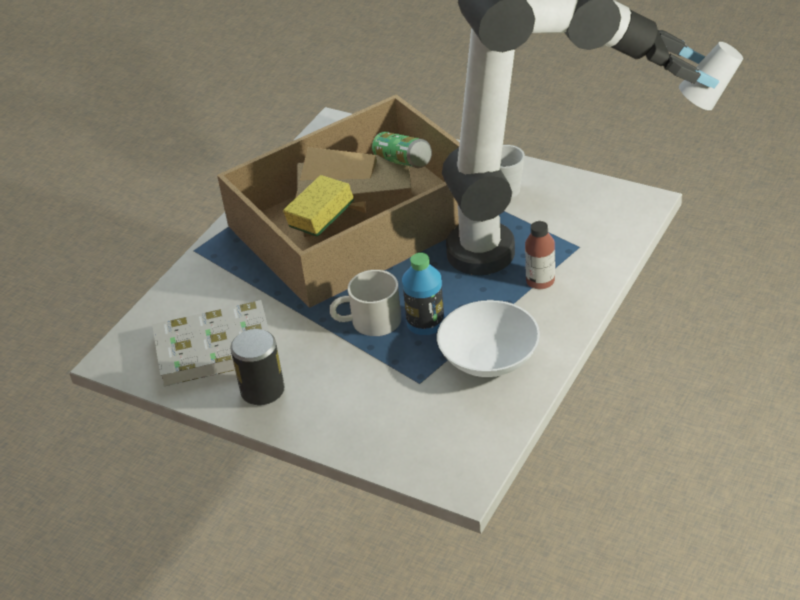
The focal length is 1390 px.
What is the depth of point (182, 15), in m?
5.020
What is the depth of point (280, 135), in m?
4.402
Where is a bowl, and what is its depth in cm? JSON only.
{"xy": [488, 338], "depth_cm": 233.4}
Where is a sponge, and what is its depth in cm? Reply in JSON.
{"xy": [318, 205], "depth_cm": 244.0}
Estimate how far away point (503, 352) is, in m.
2.308
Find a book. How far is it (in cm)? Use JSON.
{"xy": [203, 341], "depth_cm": 235.7}
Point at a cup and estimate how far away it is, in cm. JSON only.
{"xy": [717, 69], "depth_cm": 236.7}
